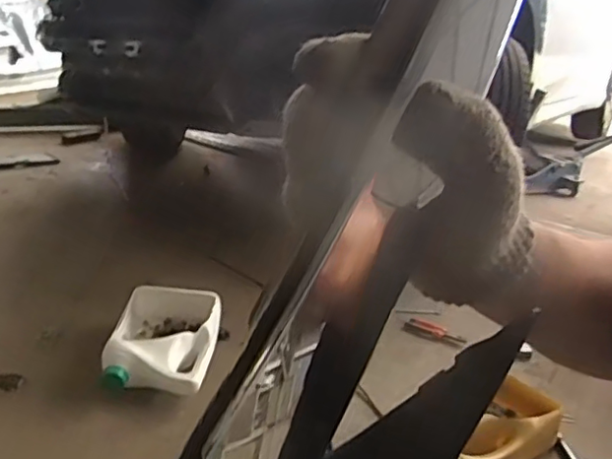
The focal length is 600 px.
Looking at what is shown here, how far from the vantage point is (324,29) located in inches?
60.99

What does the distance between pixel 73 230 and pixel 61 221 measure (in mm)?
62

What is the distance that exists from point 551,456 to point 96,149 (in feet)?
7.166

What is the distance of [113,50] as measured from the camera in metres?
1.756

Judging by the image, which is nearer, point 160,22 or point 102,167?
point 160,22

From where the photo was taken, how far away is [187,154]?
2.763 metres

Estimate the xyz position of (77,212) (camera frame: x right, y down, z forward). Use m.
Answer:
(-0.819, -0.062, 2.153)

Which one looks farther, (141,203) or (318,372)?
(141,203)

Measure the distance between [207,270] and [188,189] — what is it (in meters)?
0.823

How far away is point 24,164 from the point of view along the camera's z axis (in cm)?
236.0

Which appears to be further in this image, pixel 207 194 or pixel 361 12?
pixel 207 194

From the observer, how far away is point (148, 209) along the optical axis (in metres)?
2.388

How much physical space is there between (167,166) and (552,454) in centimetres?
198.6

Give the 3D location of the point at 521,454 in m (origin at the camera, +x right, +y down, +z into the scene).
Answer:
(0.386, 0.402, 1.074)

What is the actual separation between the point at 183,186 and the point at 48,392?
1475 mm

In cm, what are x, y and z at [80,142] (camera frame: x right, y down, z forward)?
(-102.4, -39.6, 272.9)

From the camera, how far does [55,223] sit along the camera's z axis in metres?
2.050

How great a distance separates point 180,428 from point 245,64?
37.07 inches

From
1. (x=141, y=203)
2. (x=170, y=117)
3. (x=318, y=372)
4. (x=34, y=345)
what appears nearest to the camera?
(x=318, y=372)

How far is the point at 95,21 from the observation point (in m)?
1.818

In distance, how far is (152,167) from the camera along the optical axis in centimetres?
263.4

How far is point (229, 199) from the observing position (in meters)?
2.624

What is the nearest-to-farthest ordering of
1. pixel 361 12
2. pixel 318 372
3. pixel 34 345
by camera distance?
pixel 318 372 → pixel 34 345 → pixel 361 12
